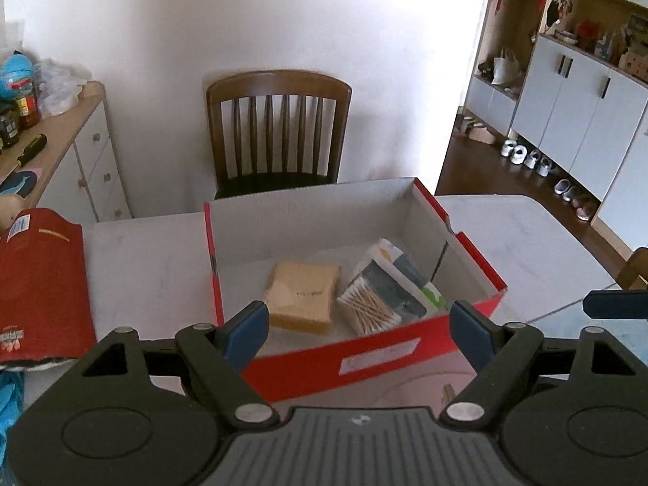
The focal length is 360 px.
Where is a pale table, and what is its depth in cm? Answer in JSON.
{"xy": [141, 265], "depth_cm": 43.2}
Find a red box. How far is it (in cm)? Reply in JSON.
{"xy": [373, 356], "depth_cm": 31.9}
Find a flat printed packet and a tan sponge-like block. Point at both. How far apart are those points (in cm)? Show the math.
Flat printed packet: at (402, 281), depth: about 40.4 cm
Tan sponge-like block: at (303, 296), depth: about 38.5 cm
Difference in the image plane: about 11.0 cm
Depth difference = 40.4 - 38.5 = 1.9 cm
Total distance = sqrt(difference in the image plane^2 + depth difference^2) = sqrt(11.0^2 + 1.9^2) = 11.2 cm
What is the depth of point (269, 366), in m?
0.26
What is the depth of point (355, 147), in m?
1.34
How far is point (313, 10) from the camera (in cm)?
96.3
